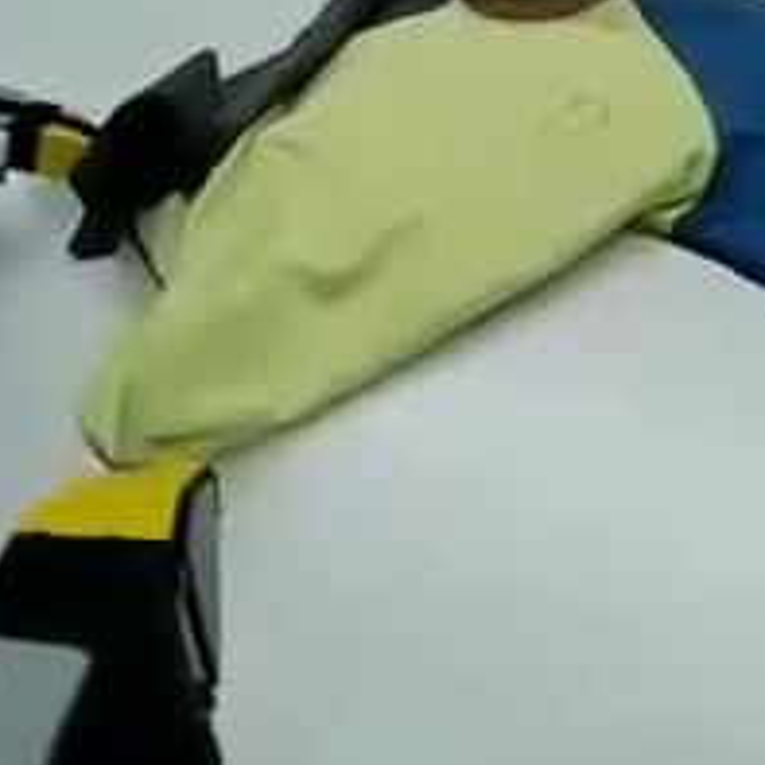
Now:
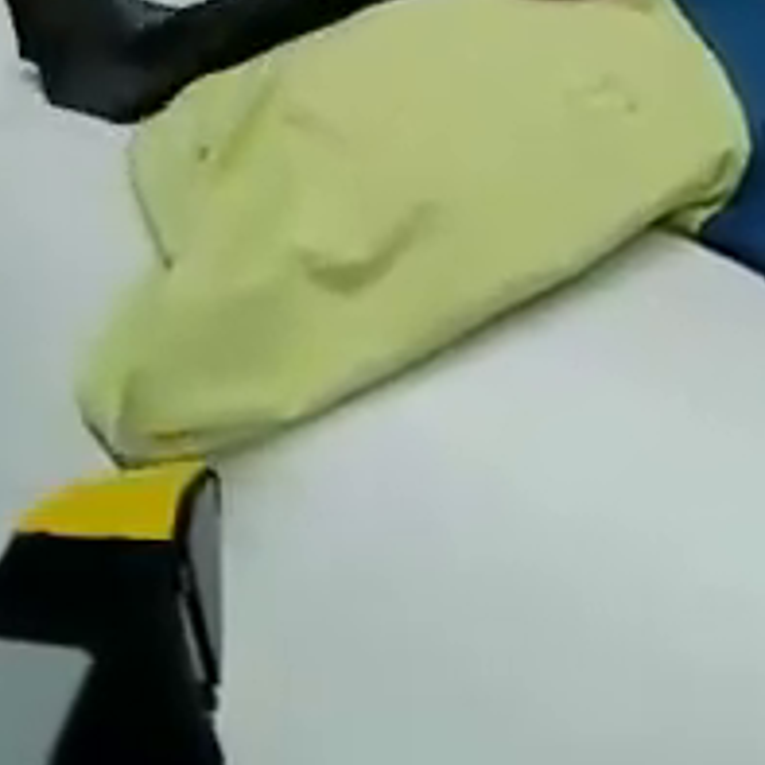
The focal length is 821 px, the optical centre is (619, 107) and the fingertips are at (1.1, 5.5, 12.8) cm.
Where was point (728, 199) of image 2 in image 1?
[697, 200]
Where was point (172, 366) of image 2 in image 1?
[167, 375]
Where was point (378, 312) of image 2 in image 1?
[365, 319]
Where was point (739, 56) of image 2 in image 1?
[707, 67]
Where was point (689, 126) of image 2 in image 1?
[659, 133]
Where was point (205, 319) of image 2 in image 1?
[198, 331]
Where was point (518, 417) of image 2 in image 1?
[502, 413]
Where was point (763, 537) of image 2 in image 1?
[745, 520]
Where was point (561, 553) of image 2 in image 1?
[547, 541]
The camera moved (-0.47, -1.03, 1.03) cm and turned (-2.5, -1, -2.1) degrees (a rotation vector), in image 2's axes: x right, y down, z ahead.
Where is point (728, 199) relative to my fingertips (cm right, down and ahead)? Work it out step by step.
Match in image 1: (697, 200)
Lens distortion: small
With the camera's turn undone = (697, 200) rotated by (2.5, 1, 2.1) degrees = (708, 167)
Shift in y = 167 − 199 = -32 px
Pixels from centre = 167 − 107 = 60 px
Depth = (focal length × move down − pixels from centre × move ahead) ÷ shift = (821 × (-1.03) − 60 × 1.03) ÷ (-32) = (-845.63 − 61.8) ÷ (-32) = -907.43 ÷ (-32) = 28.4 cm
Right of the camera = (x − centre x) × depth ÷ focal length = (728 − 619) × 28.4 ÷ 821 = 3.8 cm
Down from the camera = (y − centre y) × depth ÷ focal length = (199 − 107) × 28.4 ÷ 821 = 3.2 cm
Offset = (right, down, depth) − fingertips = (3.8, 3.2, 28.4) − (1.1, 5.5, 12.8) = (2.7, -2.3, 15.6) cm
If I closed now, would that point be between the fingertips? no
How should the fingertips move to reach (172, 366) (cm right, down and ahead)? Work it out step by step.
Match in image 1: (167, 375)
Lens distortion: significant, but it mostly cancels in the depth
With the camera's turn undone = (167, 375) rotated by (2.5, 1, 2.1) degrees = (182, 318)
Shift in y = 318 − 366 = -48 px
Pixels from centre = 318 − 107 = 211 px
Depth = (focal length × move down − pixels from centre × move ahead) ÷ shift = (821 × (-1.03) − 211 × 1.03) ÷ (-48) = (-845.63 − 217.33) ÷ (-48) = -1062.96 ÷ (-48) = 22.1 cm
Right of the camera ≈ -14.0 cm
Down from the camera ≈ 8.2 cm
Offset = (right, down, depth) − fingertips = (-14.0, 8.2, 22.1) − (1.1, 5.5, 12.8) = (-15.1, 2.7, 9.3) cm
If I closed now, would that point be between the fingertips? no
